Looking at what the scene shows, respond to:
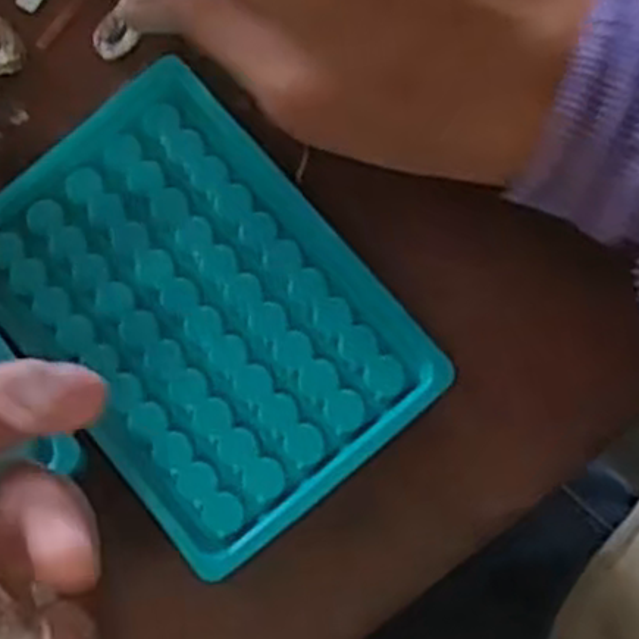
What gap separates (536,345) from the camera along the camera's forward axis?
0.335 meters

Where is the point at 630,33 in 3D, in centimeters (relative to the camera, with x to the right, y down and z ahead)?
(6.7, -6.2, 24.8)

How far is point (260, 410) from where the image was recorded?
0.327 meters

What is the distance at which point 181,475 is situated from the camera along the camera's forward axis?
0.322m

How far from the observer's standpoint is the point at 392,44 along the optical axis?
0.249 metres

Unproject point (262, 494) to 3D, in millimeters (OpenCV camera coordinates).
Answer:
(-17, 52, 323)

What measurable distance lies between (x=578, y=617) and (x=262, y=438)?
0.510ft

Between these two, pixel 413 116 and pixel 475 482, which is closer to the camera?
pixel 413 116

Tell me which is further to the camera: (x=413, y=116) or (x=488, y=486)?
(x=488, y=486)

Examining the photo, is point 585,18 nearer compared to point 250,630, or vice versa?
point 585,18

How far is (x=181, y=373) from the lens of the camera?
0.328m

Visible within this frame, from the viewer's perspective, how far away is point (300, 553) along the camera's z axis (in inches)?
12.71

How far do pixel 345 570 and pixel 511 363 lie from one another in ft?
0.258

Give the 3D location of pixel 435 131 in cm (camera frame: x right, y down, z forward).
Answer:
(2.7, -4.4, 26.0)

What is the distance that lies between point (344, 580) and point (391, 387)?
0.193ft

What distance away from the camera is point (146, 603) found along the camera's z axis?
31.0 centimetres

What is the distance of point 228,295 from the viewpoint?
0.332 metres

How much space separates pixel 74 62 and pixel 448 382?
160 mm

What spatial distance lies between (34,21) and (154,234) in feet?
0.292

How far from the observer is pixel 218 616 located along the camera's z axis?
1.035 feet
